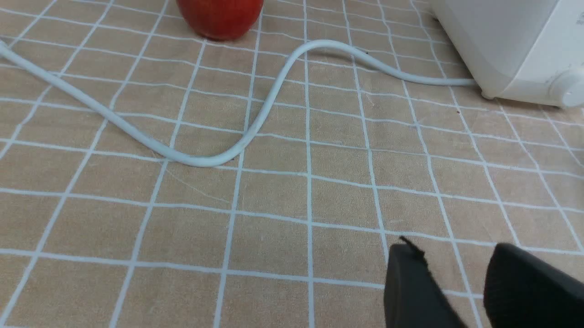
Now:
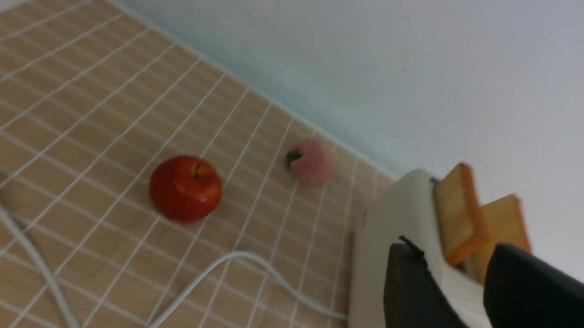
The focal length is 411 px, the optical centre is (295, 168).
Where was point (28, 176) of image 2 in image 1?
[36, 36]
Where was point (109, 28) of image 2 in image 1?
out of view
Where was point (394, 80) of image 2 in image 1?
out of view
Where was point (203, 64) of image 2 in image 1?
out of view
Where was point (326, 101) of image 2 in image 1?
out of view
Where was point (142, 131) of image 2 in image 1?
out of view
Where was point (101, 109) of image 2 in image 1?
out of view
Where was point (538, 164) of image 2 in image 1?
out of view
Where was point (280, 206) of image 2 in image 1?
[335, 10]
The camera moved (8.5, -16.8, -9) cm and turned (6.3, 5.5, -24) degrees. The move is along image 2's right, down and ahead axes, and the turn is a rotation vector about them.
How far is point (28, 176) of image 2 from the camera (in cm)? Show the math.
In image 1: (36, 36)
Lens distortion: small
With the camera's turn undone = (36, 36) rotated by (-6.3, -5.5, 24) degrees = (62, -25)
Disparity in y = -25 − 176 = -201 px
Pixels from centre = -25 − 168 = -193 px
Depth = (focal length × move down − pixels from centre × move ahead) ÷ disparity = (411 × (-16.8) − (-193) × (-9)) ÷ (-201) = (-6904.8 − 1737) ÷ (-201) = -8641.8 ÷ (-201) = 43.0 cm
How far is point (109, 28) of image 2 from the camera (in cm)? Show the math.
In image 1: out of view, so can't triangulate
Depth by eye ≈ 64.9 cm
